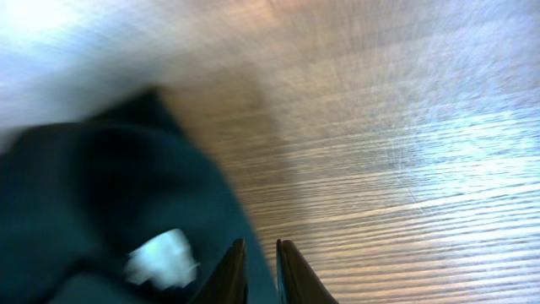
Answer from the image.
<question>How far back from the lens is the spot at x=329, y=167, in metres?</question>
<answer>approx. 0.161 m</answer>
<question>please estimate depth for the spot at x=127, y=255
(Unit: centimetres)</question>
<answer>approx. 14.3 cm</answer>
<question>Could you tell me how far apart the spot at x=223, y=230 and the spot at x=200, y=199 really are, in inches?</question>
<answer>approx. 0.9 in</answer>
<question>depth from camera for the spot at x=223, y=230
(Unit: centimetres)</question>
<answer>approx. 16.3 cm</answer>
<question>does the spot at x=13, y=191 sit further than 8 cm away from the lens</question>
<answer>yes</answer>
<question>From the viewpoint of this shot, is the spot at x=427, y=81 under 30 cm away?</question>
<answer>yes</answer>
